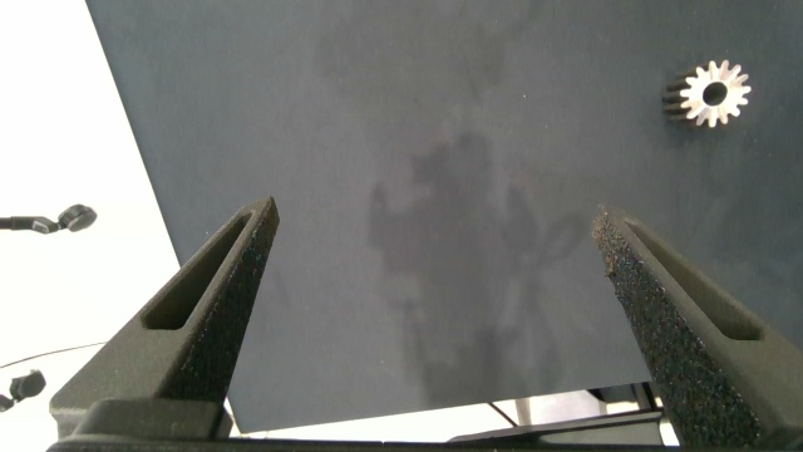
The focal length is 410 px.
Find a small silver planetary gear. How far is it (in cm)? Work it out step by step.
Pixel: (704, 98)
Opposite edges: (693, 72), (726, 122)
Size in pixels = sqrt((726 - 693)^2 + (122 - 72)^2) = 60 px
Actual size ≈ 4.1 cm
Depth = focal length * actual size / size in pixels = 410 * 4.1 / 60 = 28.0 cm
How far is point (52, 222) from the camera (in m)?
1.087
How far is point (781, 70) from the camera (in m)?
0.282
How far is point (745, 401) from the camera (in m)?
0.067
